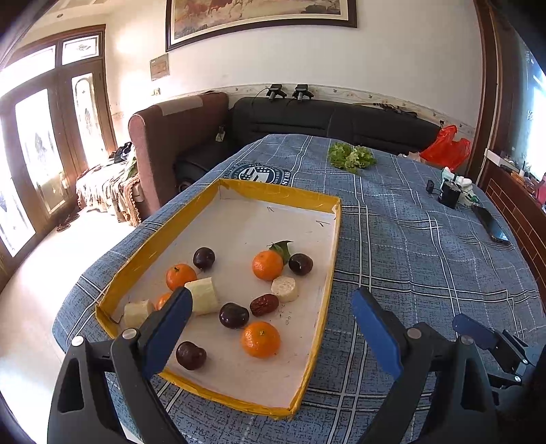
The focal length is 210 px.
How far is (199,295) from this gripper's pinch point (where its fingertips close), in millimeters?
102

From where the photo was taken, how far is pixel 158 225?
0.321 metres

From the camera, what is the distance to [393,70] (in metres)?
1.085

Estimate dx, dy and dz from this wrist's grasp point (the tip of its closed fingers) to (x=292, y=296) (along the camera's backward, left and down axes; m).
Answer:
(-0.090, -0.022, 0.037)

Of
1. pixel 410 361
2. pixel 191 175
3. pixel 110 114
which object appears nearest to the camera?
pixel 410 361

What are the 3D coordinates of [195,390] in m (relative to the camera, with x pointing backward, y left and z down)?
(-0.115, 0.057, 0.120)

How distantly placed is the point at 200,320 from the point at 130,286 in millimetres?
106

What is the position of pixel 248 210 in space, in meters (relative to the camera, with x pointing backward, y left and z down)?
(-0.363, 0.041, -0.034)

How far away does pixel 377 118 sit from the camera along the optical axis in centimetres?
124.1

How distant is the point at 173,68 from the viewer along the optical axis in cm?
157.3

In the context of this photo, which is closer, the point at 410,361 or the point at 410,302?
the point at 410,361

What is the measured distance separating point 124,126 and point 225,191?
3091mm

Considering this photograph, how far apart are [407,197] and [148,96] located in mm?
2802

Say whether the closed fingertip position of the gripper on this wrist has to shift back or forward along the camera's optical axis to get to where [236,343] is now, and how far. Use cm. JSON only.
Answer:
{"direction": "forward", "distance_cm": 5.4}

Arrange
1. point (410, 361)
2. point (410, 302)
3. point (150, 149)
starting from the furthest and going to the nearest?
1. point (150, 149)
2. point (410, 302)
3. point (410, 361)

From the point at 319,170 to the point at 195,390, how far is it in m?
0.496

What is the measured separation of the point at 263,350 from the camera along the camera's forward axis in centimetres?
16.2

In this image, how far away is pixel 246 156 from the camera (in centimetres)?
55.8

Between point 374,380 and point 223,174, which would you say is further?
point 223,174

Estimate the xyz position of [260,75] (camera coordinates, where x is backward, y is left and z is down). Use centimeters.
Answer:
(-146.9, 10.3, -133.9)

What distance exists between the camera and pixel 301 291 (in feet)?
0.778

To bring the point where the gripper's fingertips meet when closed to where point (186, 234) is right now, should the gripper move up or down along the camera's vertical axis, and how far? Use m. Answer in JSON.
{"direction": "up", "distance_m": 0.027}

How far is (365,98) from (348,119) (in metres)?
0.325

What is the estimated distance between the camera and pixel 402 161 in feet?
1.916

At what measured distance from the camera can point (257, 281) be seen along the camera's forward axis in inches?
9.80

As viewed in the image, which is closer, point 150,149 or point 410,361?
point 410,361

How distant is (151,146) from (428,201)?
4.547ft
